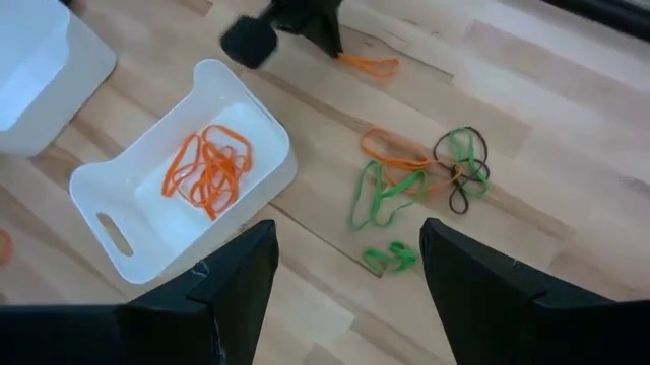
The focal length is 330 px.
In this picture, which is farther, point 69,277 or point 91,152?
point 91,152

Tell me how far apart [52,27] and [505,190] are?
606mm

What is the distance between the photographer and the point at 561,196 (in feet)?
1.071

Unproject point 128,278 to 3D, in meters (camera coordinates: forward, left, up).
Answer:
(0.286, 0.170, -0.084)

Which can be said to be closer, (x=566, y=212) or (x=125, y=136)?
(x=566, y=212)

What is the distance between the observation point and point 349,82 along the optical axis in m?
0.385

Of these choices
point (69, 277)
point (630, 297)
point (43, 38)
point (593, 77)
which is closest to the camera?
point (630, 297)

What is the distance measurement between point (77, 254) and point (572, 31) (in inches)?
24.31

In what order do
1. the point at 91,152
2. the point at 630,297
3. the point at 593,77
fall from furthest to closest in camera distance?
the point at 91,152 → the point at 593,77 → the point at 630,297

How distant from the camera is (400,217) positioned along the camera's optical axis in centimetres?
34.5

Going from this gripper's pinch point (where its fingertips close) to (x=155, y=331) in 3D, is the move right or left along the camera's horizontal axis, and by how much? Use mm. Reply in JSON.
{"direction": "left", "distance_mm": 31}

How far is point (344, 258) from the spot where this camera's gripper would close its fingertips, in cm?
24.3

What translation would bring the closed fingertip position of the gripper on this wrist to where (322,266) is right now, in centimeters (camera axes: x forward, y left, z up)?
(23.7, 1.2, -7.0)

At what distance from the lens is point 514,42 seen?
1.201 feet

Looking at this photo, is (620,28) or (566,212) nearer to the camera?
(566,212)

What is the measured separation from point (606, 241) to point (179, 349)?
39.5cm

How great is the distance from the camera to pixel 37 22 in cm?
44.0

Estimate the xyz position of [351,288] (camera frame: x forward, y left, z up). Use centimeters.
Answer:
(33.7, -2.8, -10.9)

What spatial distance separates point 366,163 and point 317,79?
4.64 inches

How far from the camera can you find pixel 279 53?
1.333 ft

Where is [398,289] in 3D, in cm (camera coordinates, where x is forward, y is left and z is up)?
(33.1, -7.4, -10.8)

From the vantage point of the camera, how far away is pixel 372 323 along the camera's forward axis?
328 mm

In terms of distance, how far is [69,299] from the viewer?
379 mm

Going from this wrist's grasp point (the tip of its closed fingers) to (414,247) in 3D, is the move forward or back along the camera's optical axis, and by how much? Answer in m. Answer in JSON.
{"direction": "forward", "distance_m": 0.227}

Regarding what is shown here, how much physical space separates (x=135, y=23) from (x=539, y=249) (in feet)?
1.841

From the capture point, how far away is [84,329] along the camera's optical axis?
3.4 centimetres

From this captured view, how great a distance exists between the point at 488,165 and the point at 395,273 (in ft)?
0.481
